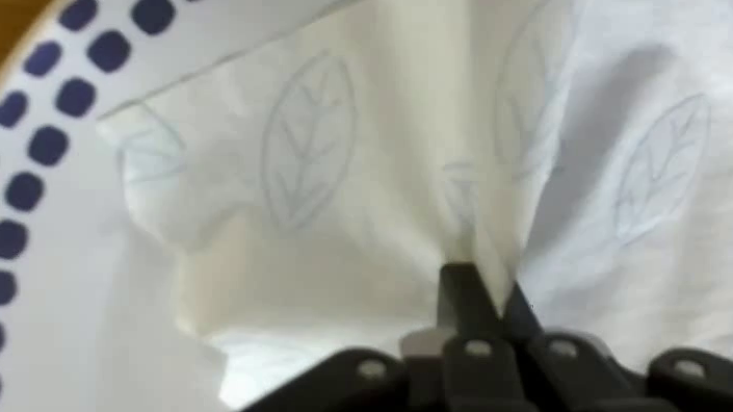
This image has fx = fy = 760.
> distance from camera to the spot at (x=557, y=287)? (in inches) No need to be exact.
That's 7 inches.
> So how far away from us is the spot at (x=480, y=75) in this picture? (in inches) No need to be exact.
Its depth is about 6 inches.
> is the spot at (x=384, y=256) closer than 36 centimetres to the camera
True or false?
True
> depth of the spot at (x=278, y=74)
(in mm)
That's 163 millimetres.
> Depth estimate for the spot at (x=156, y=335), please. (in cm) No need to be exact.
Estimated at 17 centimetres.
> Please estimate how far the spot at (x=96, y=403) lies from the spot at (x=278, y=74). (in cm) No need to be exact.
My estimate is 9 centimetres.
